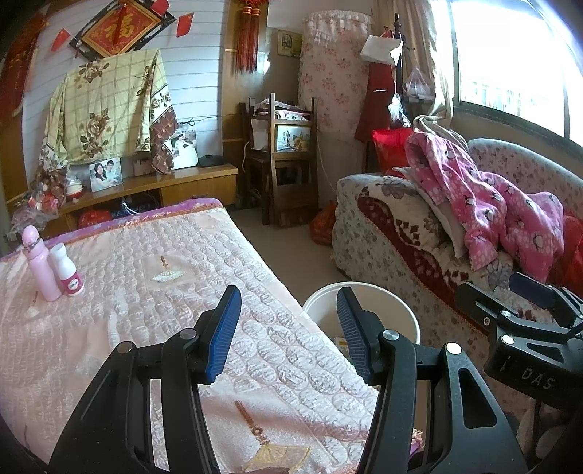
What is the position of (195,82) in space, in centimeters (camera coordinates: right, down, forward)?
(-72.0, -120.9, 133.6)

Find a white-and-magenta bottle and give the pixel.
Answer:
[67,272]

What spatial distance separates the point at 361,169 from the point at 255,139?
2.917 feet

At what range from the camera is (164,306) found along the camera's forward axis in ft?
1.070

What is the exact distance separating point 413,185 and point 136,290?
2.974 feet

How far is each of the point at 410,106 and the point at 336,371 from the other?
173.5cm

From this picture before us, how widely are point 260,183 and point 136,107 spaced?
44.27 inches

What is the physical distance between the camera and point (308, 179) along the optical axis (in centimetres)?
169.5

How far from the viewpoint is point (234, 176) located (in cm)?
152.9

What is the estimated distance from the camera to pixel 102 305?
0.982 feet

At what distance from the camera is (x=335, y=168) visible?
5.593 ft

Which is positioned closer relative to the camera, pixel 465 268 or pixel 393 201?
pixel 465 268

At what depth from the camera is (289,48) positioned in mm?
1551

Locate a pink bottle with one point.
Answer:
(36, 263)

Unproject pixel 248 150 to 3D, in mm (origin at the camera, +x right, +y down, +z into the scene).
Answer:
(-315, -697, 1698)

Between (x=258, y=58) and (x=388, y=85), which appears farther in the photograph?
(x=258, y=58)

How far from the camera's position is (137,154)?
1336 millimetres

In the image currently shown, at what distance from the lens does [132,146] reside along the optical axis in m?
1.225

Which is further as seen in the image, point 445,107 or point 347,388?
point 445,107

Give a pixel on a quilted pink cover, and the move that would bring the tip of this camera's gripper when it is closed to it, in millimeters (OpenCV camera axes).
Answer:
(164, 292), offset (-225, 65, 227)
